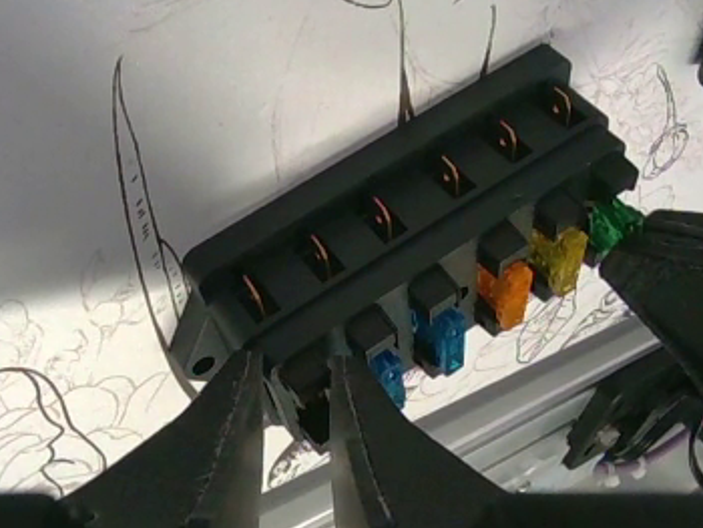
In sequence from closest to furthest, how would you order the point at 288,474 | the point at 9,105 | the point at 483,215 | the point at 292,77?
the point at 9,105 < the point at 292,77 < the point at 483,215 < the point at 288,474

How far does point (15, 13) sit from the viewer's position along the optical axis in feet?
0.333

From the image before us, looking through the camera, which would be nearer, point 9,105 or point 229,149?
point 9,105

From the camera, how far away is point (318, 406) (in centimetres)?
15.7

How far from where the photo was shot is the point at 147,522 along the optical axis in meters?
0.070

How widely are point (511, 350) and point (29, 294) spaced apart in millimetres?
192

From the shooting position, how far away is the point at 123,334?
0.156 metres

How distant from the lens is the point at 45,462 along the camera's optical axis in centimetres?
16.9

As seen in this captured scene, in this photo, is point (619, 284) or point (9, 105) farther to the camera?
point (619, 284)

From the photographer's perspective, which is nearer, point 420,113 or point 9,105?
point 9,105

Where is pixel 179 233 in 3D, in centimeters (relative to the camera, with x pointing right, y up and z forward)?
(-3.3, 0.6, 14.7)

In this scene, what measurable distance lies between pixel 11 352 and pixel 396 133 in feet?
0.285

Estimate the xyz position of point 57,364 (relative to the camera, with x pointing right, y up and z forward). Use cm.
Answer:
(-5.8, -2.0, 15.1)

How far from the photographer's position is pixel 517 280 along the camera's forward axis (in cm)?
16.3

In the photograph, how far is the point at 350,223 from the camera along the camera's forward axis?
15.8cm

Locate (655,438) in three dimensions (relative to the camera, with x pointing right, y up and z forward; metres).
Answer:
(0.160, -0.092, 0.423)

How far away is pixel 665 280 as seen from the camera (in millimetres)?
159

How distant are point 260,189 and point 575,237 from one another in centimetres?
6.7

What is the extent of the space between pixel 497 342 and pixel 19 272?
7.15 inches

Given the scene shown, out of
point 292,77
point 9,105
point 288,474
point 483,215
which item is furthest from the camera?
point 288,474

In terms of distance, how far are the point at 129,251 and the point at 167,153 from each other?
2.1 cm

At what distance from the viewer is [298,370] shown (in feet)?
0.488

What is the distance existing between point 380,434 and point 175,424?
27 mm
